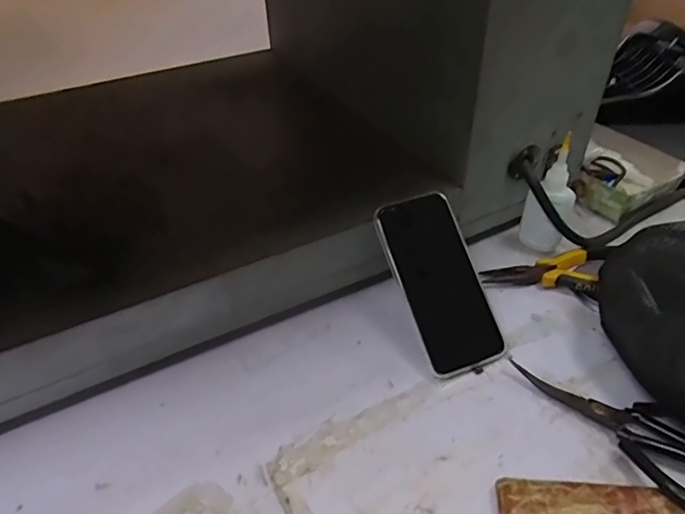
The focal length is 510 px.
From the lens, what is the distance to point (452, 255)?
470 millimetres

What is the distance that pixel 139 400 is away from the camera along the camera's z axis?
44.2 cm

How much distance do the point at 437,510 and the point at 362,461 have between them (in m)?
0.06

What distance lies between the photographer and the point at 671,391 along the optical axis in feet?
1.23

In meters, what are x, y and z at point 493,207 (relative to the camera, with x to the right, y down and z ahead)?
(0.164, -0.054, 0.552)

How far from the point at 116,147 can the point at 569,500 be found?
58.4 centimetres

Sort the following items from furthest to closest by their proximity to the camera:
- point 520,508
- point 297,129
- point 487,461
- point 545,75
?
point 297,129 > point 545,75 > point 487,461 > point 520,508

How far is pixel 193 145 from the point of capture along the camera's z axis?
61.5 cm

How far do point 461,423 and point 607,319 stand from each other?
0.514 ft

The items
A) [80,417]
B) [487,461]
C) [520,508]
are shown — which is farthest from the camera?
[80,417]

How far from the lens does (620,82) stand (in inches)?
39.75

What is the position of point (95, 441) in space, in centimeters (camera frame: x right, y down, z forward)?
(-20.1, 15.0, 41.3)

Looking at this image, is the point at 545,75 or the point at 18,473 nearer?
the point at 18,473

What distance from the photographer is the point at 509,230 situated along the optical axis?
1.935 feet

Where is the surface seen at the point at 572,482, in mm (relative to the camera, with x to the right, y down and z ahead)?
(165, 161, 363)

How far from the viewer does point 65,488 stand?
380 millimetres

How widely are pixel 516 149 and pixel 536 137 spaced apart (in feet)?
0.09

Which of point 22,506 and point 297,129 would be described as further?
point 297,129

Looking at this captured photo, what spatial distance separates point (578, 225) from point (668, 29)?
0.76m

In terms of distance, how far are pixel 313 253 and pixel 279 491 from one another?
0.20 metres

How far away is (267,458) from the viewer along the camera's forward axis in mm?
394

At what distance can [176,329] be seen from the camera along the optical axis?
0.44 m

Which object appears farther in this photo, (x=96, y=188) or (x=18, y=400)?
(x=96, y=188)
